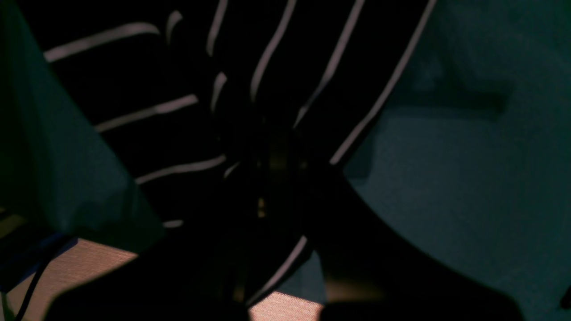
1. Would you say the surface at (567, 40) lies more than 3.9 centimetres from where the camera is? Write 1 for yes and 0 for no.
1
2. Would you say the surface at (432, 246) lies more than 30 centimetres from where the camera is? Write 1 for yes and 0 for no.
0
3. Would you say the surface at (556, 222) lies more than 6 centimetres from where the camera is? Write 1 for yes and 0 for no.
1
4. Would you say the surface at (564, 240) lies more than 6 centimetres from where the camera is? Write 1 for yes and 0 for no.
1
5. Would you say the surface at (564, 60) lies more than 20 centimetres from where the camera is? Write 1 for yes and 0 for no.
0
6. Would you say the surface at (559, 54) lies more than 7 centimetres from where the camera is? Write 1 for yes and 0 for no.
1
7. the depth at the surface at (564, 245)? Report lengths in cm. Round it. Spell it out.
Twelve centimetres
